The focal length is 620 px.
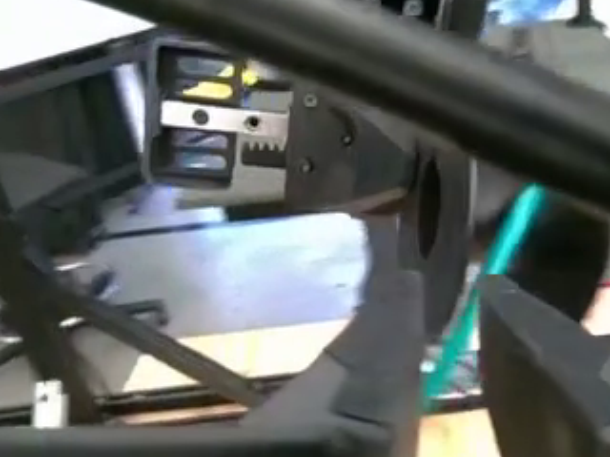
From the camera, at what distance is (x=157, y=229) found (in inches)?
122.90

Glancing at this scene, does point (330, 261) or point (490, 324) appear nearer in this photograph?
point (490, 324)

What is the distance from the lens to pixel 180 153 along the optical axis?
248 mm

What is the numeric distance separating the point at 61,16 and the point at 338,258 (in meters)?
1.570

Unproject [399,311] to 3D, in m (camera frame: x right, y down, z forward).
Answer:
(0.014, 0.012, 0.088)

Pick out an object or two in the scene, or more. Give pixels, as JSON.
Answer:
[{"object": "green cord", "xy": [509, 235]}]

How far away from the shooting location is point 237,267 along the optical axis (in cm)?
264.3

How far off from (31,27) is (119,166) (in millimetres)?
754

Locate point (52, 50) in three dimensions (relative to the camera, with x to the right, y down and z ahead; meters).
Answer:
(-1.054, -0.759, 2.729)

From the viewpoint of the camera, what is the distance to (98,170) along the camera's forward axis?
3.055 metres

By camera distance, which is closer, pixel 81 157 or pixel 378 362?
pixel 378 362

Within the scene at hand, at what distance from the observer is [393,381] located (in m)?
0.067

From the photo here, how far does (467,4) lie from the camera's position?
24.7 centimetres

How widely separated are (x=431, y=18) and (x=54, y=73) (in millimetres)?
2781

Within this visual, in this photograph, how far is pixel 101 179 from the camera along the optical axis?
9.896ft

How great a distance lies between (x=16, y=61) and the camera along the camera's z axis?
262.0 cm

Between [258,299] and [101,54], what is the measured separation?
140.9 centimetres
